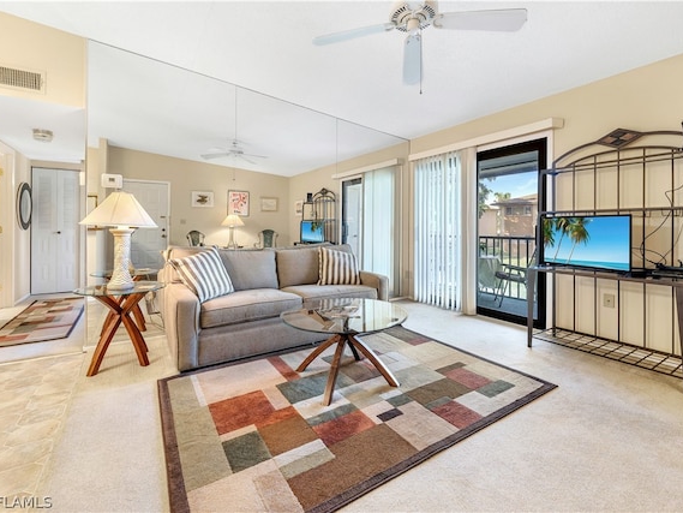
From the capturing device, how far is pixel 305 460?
4.82 feet

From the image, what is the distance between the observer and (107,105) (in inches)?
120

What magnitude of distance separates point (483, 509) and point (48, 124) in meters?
4.47

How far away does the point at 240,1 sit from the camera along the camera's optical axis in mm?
2219

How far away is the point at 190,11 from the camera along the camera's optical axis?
238cm

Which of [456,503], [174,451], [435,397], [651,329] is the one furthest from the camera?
[651,329]

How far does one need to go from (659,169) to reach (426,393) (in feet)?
8.69

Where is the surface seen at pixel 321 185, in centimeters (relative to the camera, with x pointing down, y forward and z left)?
(-101, 461, 28)

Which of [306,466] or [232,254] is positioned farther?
[232,254]

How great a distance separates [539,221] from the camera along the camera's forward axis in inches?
124

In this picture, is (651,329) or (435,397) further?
(651,329)

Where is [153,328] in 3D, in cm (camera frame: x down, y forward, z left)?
(74, 338, 193)

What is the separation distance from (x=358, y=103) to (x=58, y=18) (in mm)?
2734

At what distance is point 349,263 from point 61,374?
266 cm

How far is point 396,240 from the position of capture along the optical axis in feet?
16.5

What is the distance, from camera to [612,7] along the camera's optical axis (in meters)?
2.03

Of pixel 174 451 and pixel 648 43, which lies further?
pixel 648 43

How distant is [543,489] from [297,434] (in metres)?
1.11

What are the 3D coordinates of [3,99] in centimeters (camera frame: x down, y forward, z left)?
(-129, 272, 276)

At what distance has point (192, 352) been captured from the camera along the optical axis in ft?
7.91

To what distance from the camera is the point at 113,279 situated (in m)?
2.59

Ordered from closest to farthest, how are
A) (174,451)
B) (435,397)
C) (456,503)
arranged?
(456,503)
(174,451)
(435,397)

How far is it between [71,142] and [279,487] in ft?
12.1
